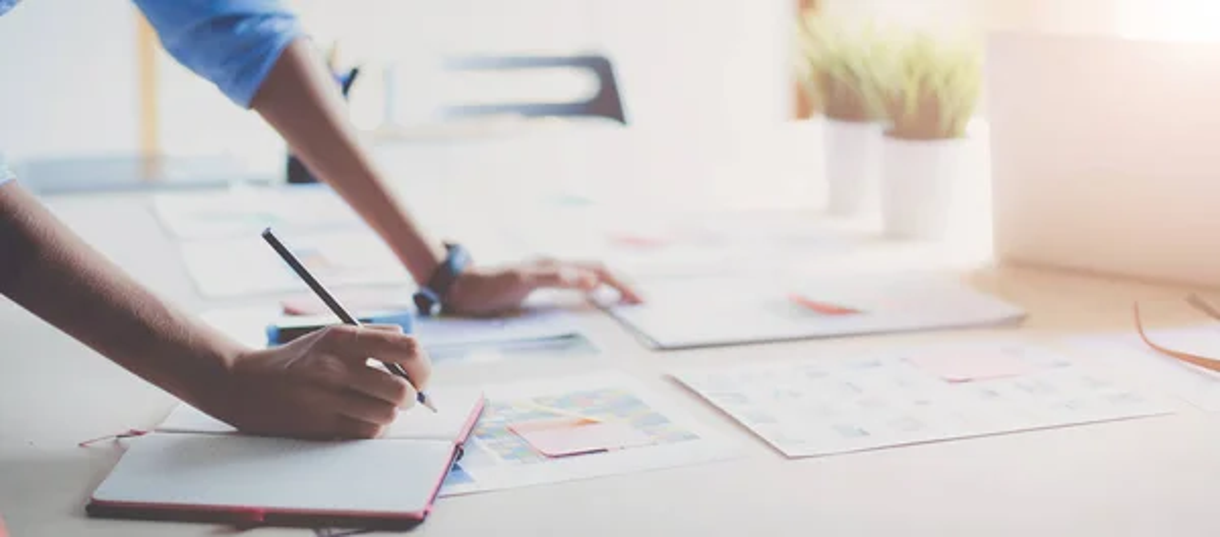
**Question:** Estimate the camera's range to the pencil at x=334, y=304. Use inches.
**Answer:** Roughly 47.0 in.

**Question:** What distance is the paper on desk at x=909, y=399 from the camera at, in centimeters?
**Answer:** It's roughly 126.7 cm from the lens.

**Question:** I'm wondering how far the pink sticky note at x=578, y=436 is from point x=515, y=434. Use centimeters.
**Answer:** About 3.6 cm apart.

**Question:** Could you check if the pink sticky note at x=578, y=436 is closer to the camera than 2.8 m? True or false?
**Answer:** True

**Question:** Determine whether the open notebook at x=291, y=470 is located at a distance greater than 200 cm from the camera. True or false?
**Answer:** False

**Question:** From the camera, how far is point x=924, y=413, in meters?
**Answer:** Looks like 1.240 m.

